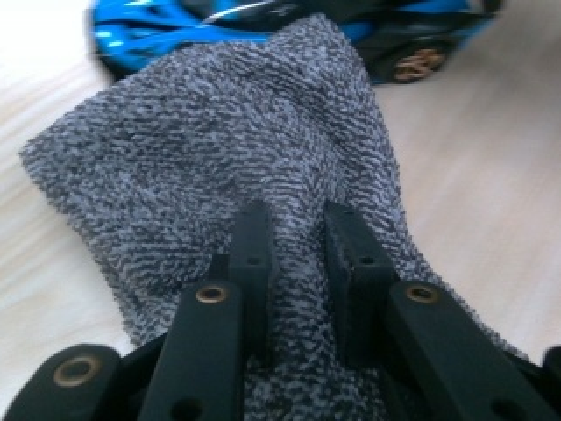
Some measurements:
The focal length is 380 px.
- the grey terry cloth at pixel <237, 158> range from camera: 9.1 cm
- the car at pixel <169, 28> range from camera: 12.7 cm
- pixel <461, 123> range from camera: 15.8 cm
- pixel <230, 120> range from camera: 9.3 cm
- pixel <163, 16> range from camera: 12.9 cm
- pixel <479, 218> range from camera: 14.1 cm
